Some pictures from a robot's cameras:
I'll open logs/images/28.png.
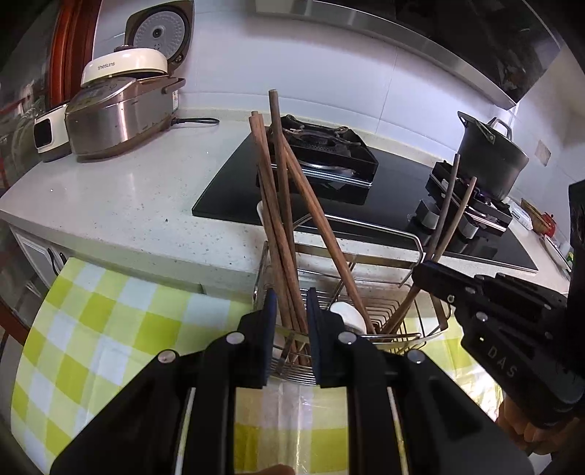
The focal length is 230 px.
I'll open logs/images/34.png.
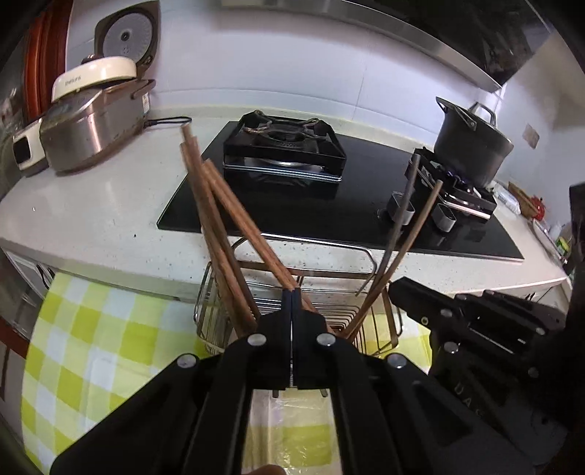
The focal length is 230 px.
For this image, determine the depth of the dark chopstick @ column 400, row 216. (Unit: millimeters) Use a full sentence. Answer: Along the camera's viewing axis, the dark chopstick @ column 400, row 216 is 172 millimeters out.
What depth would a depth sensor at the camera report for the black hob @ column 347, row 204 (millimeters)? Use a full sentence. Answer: The scene depth at the black hob @ column 347, row 204 is 341 millimeters.
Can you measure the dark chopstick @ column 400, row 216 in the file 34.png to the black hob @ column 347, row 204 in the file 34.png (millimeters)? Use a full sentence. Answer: Taking depth into account, the dark chopstick @ column 400, row 216 in the file 34.png and the black hob @ column 347, row 204 in the file 34.png are 173 millimeters apart.
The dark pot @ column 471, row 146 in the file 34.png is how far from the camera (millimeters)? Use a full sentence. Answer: The camera sees the dark pot @ column 471, row 146 in the file 34.png at a depth of 341 millimeters.
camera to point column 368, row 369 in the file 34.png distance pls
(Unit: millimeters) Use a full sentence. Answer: Looking through the camera, point column 368, row 369 in the file 34.png is about 67 millimeters away.
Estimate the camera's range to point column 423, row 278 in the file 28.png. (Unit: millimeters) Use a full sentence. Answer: The depth of point column 423, row 278 in the file 28.png is 137 millimeters.
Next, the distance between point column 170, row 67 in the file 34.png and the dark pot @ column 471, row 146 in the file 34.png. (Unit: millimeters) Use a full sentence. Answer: The segment joining point column 170, row 67 in the file 34.png and the dark pot @ column 471, row 146 in the file 34.png has a length of 844 millimeters.
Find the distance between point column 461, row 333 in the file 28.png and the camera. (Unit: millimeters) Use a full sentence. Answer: Relative to the camera, point column 461, row 333 in the file 28.png sits at a depth of 288 millimeters.
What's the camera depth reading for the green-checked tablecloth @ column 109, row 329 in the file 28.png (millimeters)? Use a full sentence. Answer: Measured from the camera, the green-checked tablecloth @ column 109, row 329 in the file 28.png is 209 millimeters away.
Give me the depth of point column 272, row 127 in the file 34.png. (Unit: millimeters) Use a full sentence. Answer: The distance from the camera to point column 272, row 127 in the file 34.png is 399 millimeters.
